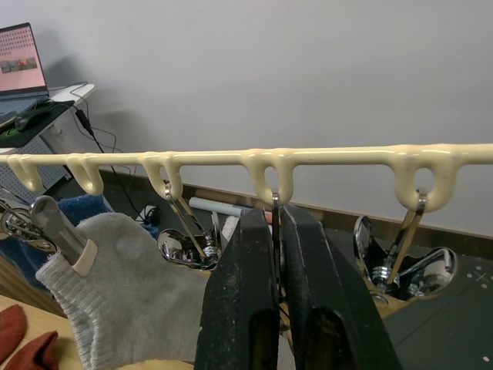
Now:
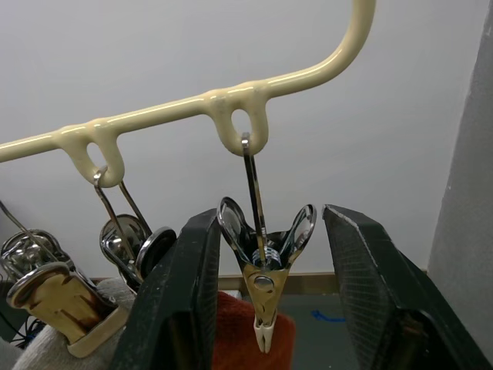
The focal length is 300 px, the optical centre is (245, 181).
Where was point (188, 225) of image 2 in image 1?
on the gripper
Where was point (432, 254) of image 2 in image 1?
out of view
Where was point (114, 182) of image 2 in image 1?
moved
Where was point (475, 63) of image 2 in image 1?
out of view
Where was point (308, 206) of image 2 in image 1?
on the gripper
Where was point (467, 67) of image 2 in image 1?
out of view
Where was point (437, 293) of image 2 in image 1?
on the gripper
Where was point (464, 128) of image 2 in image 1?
out of view
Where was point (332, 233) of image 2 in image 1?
on the gripper
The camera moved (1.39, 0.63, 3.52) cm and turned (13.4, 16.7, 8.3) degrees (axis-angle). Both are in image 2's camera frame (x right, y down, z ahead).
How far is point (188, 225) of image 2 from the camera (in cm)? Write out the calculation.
Same point in image 1: it moves with the camera, so can't triangulate
Depth by eye ≈ 8.5 cm
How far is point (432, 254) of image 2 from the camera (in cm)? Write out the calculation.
Same point in image 1: out of view, so can't triangulate
Depth by eye ≈ 88.3 cm
